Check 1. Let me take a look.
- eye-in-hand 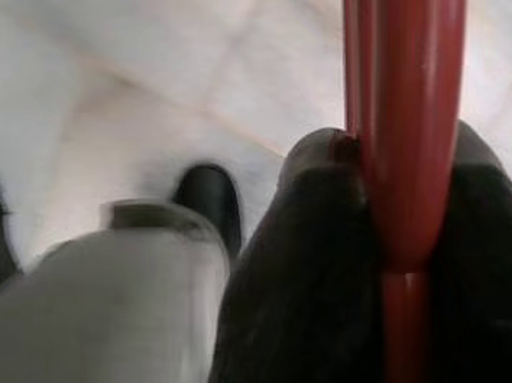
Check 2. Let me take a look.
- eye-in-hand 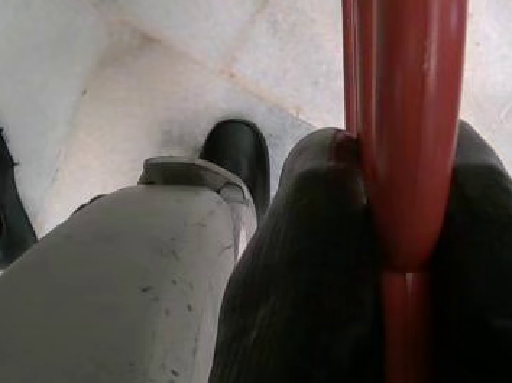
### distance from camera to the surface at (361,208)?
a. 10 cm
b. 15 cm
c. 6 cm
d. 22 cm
c.

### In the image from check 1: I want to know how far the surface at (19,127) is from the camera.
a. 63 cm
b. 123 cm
a.

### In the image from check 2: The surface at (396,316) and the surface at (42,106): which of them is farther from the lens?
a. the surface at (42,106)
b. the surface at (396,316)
a.

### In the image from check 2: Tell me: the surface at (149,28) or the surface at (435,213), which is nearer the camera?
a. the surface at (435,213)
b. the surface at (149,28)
a.

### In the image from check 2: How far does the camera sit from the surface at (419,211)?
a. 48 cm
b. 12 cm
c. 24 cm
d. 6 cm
d.

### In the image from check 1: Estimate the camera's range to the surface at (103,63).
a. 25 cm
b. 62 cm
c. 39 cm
b.

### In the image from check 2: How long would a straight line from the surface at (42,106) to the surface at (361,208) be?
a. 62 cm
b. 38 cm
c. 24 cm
a.

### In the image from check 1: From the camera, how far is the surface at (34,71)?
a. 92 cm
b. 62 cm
b.

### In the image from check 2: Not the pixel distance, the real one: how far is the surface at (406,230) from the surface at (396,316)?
1 cm.

